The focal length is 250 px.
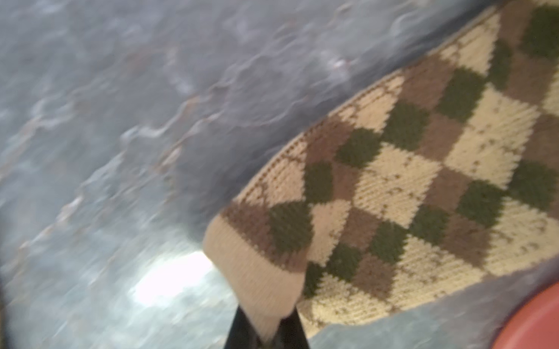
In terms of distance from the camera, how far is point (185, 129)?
0.244 ft

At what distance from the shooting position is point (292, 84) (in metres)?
0.073

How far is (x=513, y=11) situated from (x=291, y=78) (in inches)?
2.49

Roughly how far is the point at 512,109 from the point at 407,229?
1.80 inches

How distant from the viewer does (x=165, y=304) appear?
0.323ft

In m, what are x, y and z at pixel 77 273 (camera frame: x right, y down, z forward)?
(-0.072, 0.033, 0.089)

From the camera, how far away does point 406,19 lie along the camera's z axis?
7.0 cm

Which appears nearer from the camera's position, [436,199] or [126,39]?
[126,39]

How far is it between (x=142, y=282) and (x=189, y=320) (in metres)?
0.024

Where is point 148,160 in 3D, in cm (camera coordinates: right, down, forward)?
(-4.1, -0.4, 7.7)

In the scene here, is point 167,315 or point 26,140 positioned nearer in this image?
point 26,140

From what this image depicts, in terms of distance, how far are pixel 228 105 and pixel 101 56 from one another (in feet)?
0.121

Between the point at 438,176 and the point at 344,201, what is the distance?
0.030 metres

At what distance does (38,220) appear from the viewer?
80 millimetres

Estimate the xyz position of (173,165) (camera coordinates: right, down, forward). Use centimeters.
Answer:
(-3.4, -0.3, 7.8)

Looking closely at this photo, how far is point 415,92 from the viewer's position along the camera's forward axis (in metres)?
0.077

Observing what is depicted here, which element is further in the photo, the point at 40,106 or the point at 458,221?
the point at 458,221

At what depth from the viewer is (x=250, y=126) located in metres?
0.077

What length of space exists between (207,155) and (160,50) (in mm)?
31

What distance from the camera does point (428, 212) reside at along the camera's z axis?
0.089 m

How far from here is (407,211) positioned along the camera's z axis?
0.292 ft
